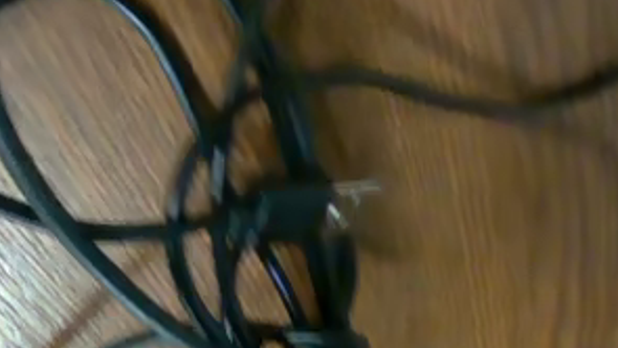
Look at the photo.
Prompt: What's the depth of the spot at (443, 281) in this frame (cm)?
Response: 20.3

Prompt: Next: depth of the spot at (179, 273) minus depth of the spot at (185, 70). Give it in cm.
Response: 2.6

Prompt: What's the as-the-crow-flies distance from the knot seen at (281, 288) to the spot at (139, 162) (cm)?
Response: 5.2

Prompt: Depth to the spot at (336, 114), please. Give it in cm.
Response: 15.6

